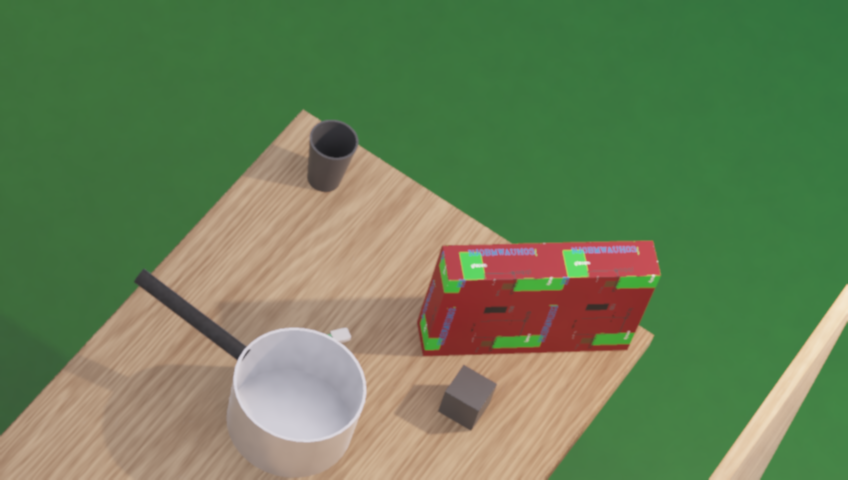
Depth order question: does point (835, 192) come after the cube at (467, 397) going away from the camera? Return JSON.
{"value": true}

Depth order question: does the cup at (330, 154) come after point (642, 236) going away from the camera? Return JSON.
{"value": false}

Depth order question: does point (563, 231) come after the pot at (282, 391) going away from the camera? Return JSON.
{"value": true}

